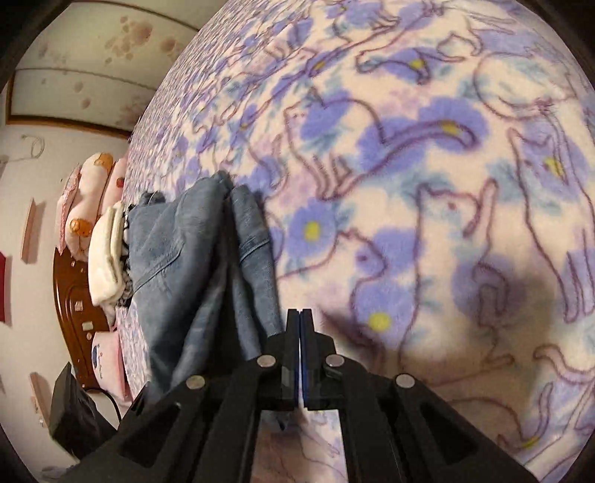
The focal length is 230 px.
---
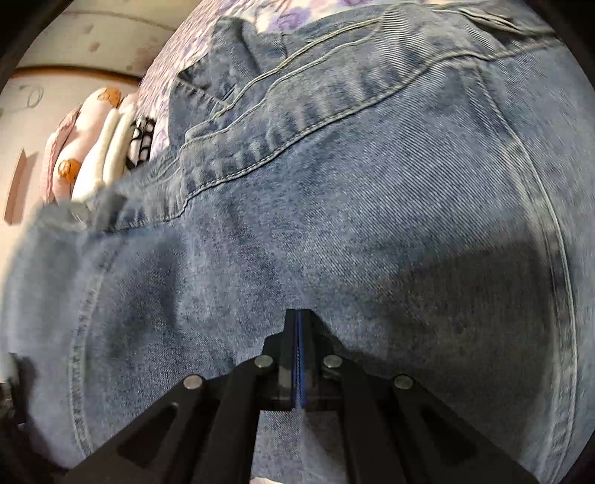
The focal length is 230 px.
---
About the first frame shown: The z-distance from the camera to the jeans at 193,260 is seven inches.
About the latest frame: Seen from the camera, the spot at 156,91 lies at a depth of sixteen inches.
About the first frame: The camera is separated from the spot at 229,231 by eight inches.
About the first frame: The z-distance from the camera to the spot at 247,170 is eight inches.
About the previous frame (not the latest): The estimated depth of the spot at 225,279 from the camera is eight inches.
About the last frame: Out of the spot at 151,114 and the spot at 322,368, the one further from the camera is the spot at 151,114.
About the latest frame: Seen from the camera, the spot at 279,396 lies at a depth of three inches.
